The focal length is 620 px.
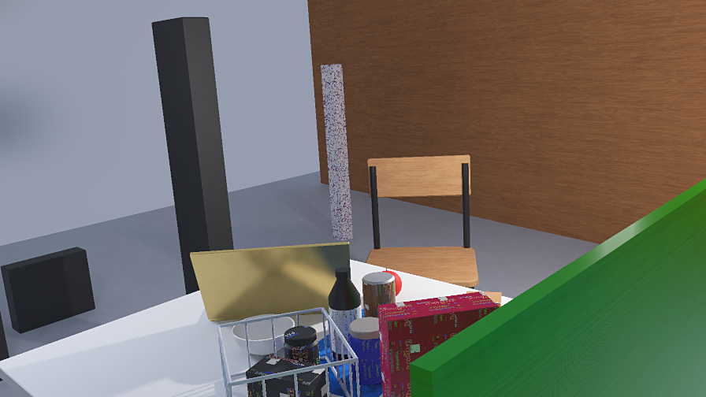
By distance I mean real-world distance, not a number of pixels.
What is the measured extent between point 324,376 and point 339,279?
221 millimetres

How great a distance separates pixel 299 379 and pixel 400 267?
1394 millimetres

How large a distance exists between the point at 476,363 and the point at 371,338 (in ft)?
2.124

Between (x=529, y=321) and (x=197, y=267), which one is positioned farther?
(x=197, y=267)

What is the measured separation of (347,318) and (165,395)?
1.209 feet

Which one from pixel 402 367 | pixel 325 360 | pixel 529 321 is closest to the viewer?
pixel 529 321

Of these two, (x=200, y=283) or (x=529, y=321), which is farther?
(x=200, y=283)

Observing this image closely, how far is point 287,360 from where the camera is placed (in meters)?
1.101

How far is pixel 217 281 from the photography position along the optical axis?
1.396m

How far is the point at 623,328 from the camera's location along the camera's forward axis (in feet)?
2.384

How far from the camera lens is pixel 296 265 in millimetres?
1379

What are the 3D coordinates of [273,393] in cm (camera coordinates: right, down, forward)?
(-13.7, 33.3, 105.3)

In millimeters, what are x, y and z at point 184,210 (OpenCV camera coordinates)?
(-688, 50, 2524)

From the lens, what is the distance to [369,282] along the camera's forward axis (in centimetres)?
136.2

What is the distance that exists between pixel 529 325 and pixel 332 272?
876mm

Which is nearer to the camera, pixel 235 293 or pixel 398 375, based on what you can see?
pixel 398 375

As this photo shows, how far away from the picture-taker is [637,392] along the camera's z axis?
0.792 metres

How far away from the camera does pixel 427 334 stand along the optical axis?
0.932 m

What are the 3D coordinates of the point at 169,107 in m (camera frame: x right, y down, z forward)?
(-0.730, -0.361, 2.447)

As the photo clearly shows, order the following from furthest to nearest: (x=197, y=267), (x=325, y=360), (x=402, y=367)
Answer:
(x=197, y=267) → (x=325, y=360) → (x=402, y=367)

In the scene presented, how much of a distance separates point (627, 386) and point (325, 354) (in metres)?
0.632

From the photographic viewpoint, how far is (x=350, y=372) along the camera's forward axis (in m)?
1.063

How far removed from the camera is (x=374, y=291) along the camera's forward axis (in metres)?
1.359
